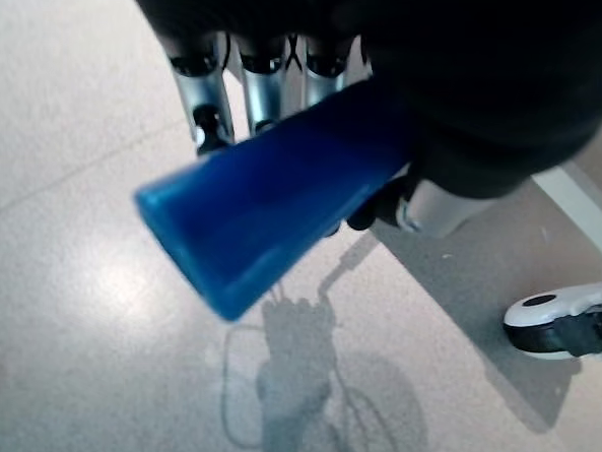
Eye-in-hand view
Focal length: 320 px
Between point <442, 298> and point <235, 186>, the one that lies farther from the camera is point <442, 298>.
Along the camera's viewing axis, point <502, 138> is 6 centimetres out.
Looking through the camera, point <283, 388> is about 32 centimetres away.
